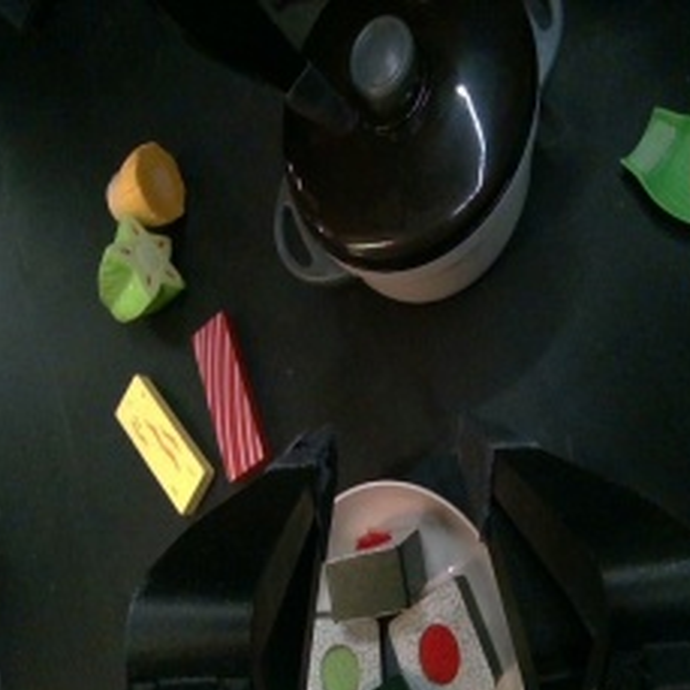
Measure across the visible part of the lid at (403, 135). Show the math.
Real size ≈ 11.9 cm
Opposite edges: (284, 135), (528, 135)
Apparent size = 528 - 284 = 244 px
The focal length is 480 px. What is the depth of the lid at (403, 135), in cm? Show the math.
Depth = focal length · real size / apparent size = 480 · 11.9 / 244 = 23.4 cm
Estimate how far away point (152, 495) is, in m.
0.370
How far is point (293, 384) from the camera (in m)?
0.333
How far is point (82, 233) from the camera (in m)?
0.439
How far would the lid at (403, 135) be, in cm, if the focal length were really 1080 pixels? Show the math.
Depth = focal length · real size / apparent size = 1080 · 11.9 / 244 = 52.7 cm
